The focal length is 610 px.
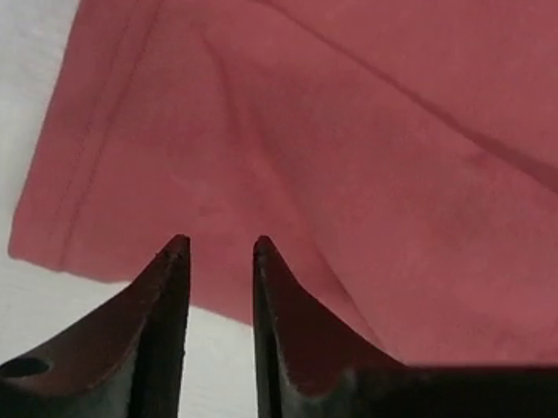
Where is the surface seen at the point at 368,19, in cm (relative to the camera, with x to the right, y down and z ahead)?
(2.6, -5.5, 17.6)

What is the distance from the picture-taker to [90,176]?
199 mm

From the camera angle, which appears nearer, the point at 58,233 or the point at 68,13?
the point at 68,13

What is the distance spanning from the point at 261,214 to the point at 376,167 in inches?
1.59

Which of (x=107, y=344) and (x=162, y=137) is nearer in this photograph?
(x=107, y=344)

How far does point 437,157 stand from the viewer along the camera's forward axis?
0.636 ft

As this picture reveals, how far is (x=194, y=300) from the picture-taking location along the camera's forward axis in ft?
0.723

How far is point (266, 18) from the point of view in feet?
0.576

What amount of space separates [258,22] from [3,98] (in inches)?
3.30

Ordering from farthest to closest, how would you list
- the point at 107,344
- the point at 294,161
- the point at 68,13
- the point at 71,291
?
the point at 71,291 → the point at 294,161 → the point at 68,13 → the point at 107,344

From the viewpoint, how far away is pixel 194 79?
18.4 cm

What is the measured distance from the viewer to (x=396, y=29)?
0.178 meters

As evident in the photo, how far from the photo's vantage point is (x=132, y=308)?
101 mm

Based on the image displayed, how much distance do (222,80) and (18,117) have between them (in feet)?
0.220

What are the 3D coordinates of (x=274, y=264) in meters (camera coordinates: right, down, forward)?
(-0.001, 0.012, 0.132)

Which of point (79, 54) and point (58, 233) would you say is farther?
point (58, 233)

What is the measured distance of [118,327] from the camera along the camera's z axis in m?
0.092

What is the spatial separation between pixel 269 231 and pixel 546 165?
0.297 feet

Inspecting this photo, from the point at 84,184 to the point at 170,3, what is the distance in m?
0.067

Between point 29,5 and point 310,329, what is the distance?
0.137 metres

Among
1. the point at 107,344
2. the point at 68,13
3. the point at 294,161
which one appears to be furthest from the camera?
the point at 294,161

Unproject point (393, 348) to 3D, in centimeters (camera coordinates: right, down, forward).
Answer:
(4.1, 5.0, 22.5)

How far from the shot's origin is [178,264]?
5.31 inches
